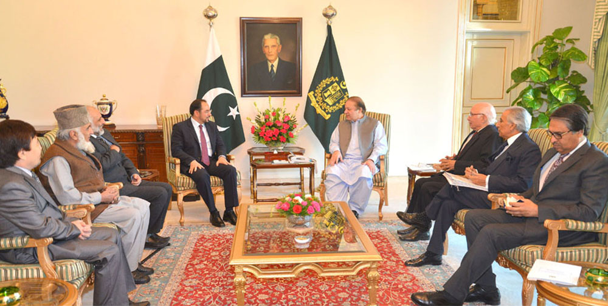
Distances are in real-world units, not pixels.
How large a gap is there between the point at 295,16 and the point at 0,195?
15.5 ft

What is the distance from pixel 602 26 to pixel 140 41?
19.7ft

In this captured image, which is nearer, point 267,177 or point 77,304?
point 77,304

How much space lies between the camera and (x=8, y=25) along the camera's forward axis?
5988mm

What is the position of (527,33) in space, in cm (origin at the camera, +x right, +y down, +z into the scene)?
(328, -176, 668)

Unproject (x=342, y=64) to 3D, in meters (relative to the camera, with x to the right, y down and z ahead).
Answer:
(0.55, -1.27, 6.54)

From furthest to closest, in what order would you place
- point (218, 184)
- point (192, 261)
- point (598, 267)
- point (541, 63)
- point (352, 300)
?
1. point (541, 63)
2. point (218, 184)
3. point (192, 261)
4. point (352, 300)
5. point (598, 267)

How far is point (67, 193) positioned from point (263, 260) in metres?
1.45

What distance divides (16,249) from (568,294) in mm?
2876

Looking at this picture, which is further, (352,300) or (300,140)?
(300,140)

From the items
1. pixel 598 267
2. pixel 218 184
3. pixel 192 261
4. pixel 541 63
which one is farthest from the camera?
pixel 541 63

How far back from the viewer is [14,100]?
6156 mm

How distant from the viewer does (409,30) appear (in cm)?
655

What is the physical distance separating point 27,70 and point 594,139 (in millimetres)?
7656

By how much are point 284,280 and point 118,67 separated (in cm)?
425

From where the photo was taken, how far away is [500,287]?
11.0 ft

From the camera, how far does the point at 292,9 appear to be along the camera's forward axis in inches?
249

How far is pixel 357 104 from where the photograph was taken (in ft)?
16.4

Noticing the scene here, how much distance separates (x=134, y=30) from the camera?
20.2 feet

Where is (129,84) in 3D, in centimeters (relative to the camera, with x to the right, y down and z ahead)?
(-241, -94, 627)

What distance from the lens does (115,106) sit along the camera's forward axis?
6223mm

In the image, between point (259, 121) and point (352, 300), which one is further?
point (259, 121)

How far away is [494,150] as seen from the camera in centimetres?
391
